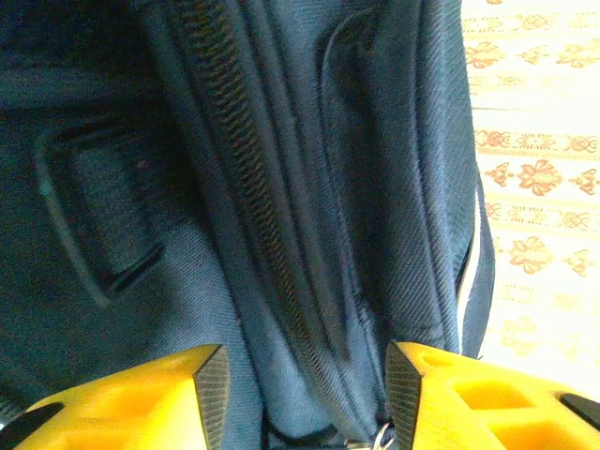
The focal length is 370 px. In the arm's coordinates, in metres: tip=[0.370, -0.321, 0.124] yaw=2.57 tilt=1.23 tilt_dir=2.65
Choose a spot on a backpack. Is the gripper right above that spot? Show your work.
Backpack: pixel (257, 152)
Going straight down, the gripper lands at: (217, 337)
Offset right in the picture: about 0.002 m
Offset up in the picture: about 0.051 m
Picture right, in the arm's axes = (cos(yaw), sin(yaw)) = (cos(2.57), sin(2.57)) = (-0.841, 0.541)
Picture up, in the arm's axes = (-sin(yaw), cos(yaw)) = (-0.541, -0.841)
Move = offset right * picture right + offset up * picture up = 0.002 * (-0.841, 0.541) + 0.051 * (-0.541, -0.841) = (-0.029, -0.042) m
Target = tip + move = (0.370, -0.321) + (-0.029, -0.042) = (0.341, -0.363) m
Distance to move = sqrt((-0.029)^2 + (-0.042)^2) = 0.051 m
Lined up (within 0.02 m)? 0.051 >= 0.02, so no
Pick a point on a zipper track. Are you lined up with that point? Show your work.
Zipper track: pixel (202, 19)
Going straight down, the gripper lands at: (217, 337)
Offset right in the picture: about -0.003 m
Offset up in the picture: about 0.078 m
Picture right, in the arm's axes = (cos(yaw), sin(yaw)) = (cos(2.57), sin(2.57)) = (-0.841, 0.541)
Picture up, in the arm's axes = (-sin(yaw), cos(yaw)) = (-0.541, -0.841)
Move = offset right * picture right + offset up * picture up = -0.003 * (-0.841, 0.541) + 0.078 * (-0.541, -0.841) = (-0.040, -0.067) m
Target = tip + move = (0.370, -0.321) + (-0.040, -0.067) = (0.330, -0.388) m
Distance to move = sqrt((-0.040)^2 + (-0.067)^2) = 0.078 m
Lined up (within 0.02 m)? 0.078 >= 0.02, so no
